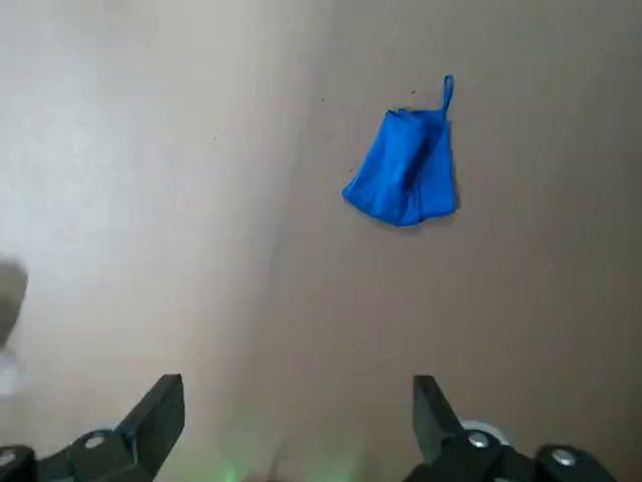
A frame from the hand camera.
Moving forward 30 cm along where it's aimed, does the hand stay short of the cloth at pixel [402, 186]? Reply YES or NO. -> YES.
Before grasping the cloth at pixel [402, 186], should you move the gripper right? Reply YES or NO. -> YES.
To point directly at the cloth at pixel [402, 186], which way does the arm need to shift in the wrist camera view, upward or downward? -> Up.
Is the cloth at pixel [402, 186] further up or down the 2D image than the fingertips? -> Up.
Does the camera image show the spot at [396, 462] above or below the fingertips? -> Below.
